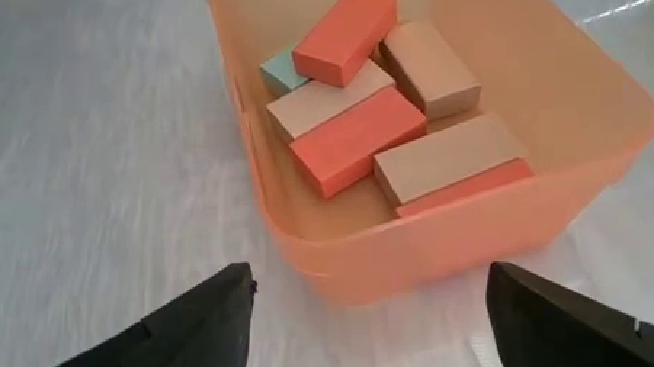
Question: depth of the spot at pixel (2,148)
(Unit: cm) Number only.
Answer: 27.1

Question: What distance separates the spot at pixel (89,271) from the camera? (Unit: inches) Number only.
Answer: 8.4

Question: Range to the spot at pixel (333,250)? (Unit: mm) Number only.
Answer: 134

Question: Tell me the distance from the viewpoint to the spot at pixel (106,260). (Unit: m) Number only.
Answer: 0.216

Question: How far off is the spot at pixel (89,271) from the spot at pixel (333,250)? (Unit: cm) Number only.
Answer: 13.8

